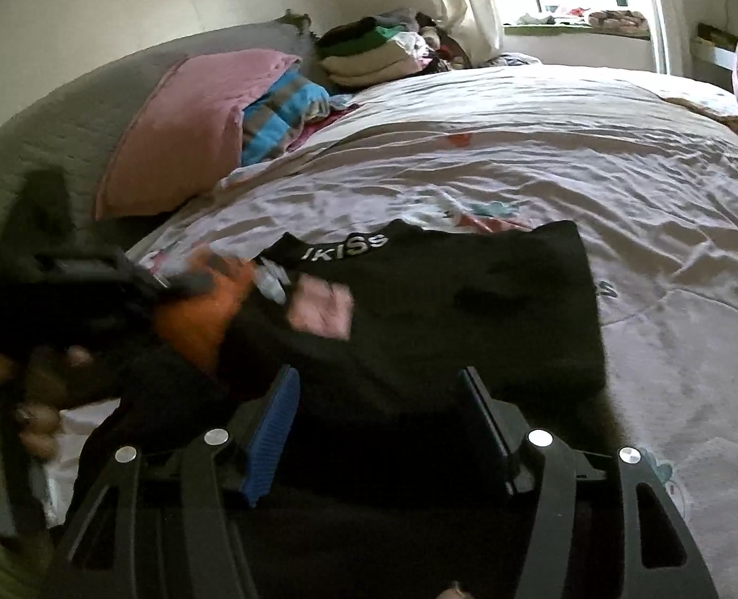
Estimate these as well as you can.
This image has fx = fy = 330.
shallower of the pink pillow near column 189, row 124 and the bed sheet near column 541, row 156 = The bed sheet.
straight-line distance the pink pillow near column 189, row 124 to the black sweater near column 461, row 305 = 0.707 metres.
the black sweater near column 461, row 305 behind the orange cuff near column 200, row 315 (depth) = 0.048 metres.
the blue striped cloth near column 280, row 113 → the orange cuff near column 200, row 315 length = 0.723 metres.
point column 386, row 526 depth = 0.135 metres.
viewer distance to the blue striped cloth near column 280, row 113 = 0.710 metres.
distant one of point column 353, row 88, point column 628, row 105 = Point column 353, row 88.
